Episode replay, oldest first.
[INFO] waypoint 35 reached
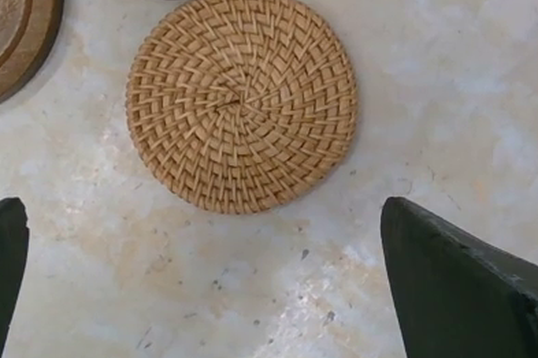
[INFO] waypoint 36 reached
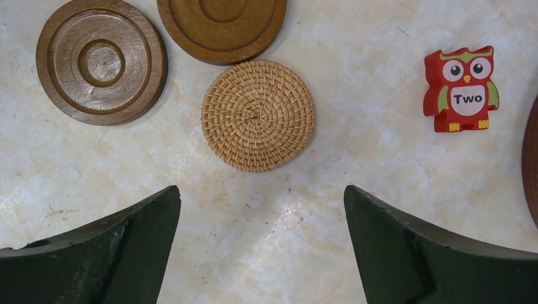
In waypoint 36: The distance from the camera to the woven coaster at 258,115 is 24.2 cm.
